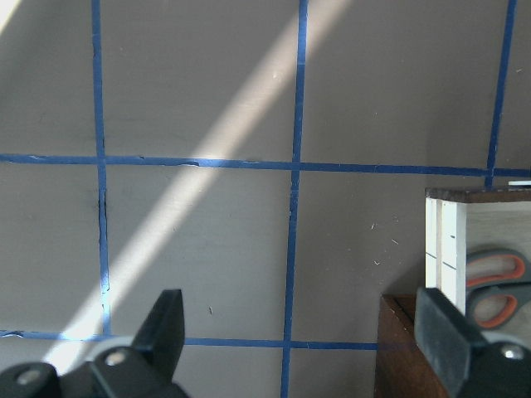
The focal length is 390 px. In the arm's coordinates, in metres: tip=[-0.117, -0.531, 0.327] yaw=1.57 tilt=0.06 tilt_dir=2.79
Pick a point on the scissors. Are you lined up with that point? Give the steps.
Scissors: pixel (499, 274)
Going straight down, the gripper lands at: (283, 189)
Error right in the picture: about 0.201 m
Error up in the picture: about -0.069 m
Picture right, in the arm's axes = (cos(yaw), sin(yaw)) = (cos(1.57), sin(1.57)) = (0.001, 1.000)
Picture up, in the arm's axes = (-sin(yaw), cos(yaw)) = (-1.000, 0.001)
Move = error right * picture right + error up * picture up = 0.201 * (0.001, 1.000) + (-0.069) * (-1.000, 0.001) = (0.069, 0.201) m
Target = tip + move = (-0.117, -0.531) + (0.069, 0.201) = (-0.048, -0.330) m
Length of the move = sqrt(0.069^2 + 0.201^2) = 0.213 m
Lined up (within 0.02 m)? 0.213 >= 0.02, so no
